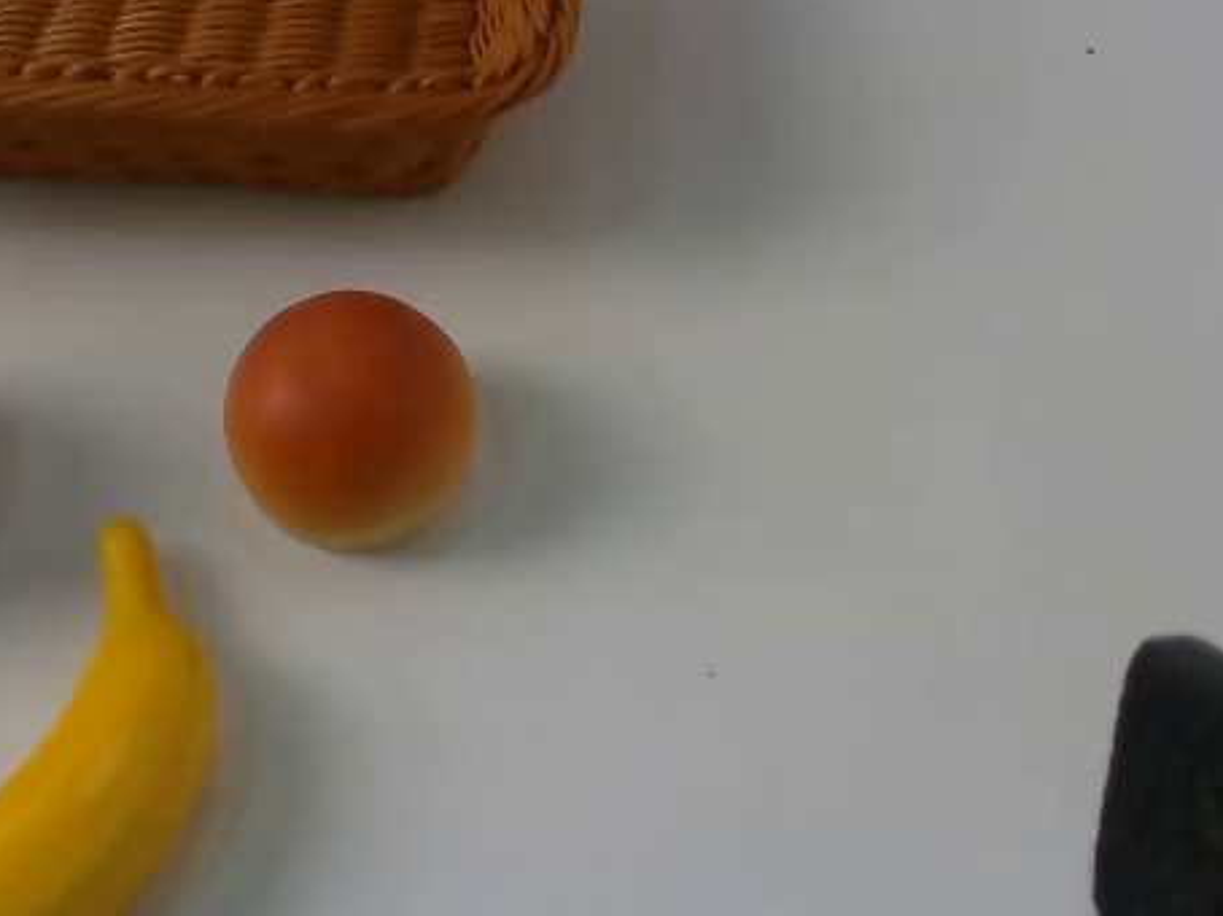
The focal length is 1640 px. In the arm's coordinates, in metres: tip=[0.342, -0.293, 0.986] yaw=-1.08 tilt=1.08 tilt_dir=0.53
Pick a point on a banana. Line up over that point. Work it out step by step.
Banana: pixel (82, 769)
Spot straight below the gripper: below the image
Offset right in the image ≈ -0.083 m
Offset up in the image ≈ 0.090 m
Image right, in the arm's axes = (cos(yaw), sin(yaw)) = (cos(-1.08), sin(-1.08)) = (0.471, -0.882)
Image up, in the arm's axes = (-sin(yaw), cos(yaw)) = (0.882, 0.471)
Move = offset right × image right + offset up × image up = -0.083 × (0.471, -0.882) + 0.090 × (0.882, 0.471) = (0.040, 0.116) m
Target = tip + move = (0.342, -0.293) + (0.040, 0.116) = (0.382, -0.177) m
Distance to move = √(0.040² + 0.116²) = 0.123 m
Lined up before moving (within 0.02 m)? 0.123 ≥ 0.02, so no
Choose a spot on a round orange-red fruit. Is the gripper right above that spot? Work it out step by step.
Round orange-red fruit: pixel (351, 416)
Spot straight below the gripper: below the image
Offset right in the image ≈ -0.026 m
Offset up in the image ≈ 0.174 m
Image right, in the arm's axes = (cos(yaw), sin(yaw)) = (cos(-1.08), sin(-1.08)) = (0.471, -0.882)
Image up, in the arm's axes = (-sin(yaw), cos(yaw)) = (0.882, 0.471)
Move = offset right × image right + offset up × image up = -0.026 × (0.471, -0.882) + 0.174 × (0.882, 0.471) = (0.141, 0.105) m
Target = tip + move = (0.342, -0.293) + (0.141, 0.105) = (0.483, -0.188) m
Distance to move = √(0.141² + 0.105²) = 0.176 m
Lined up (within 0.02 m)? 0.176 ≥ 0.02, so no
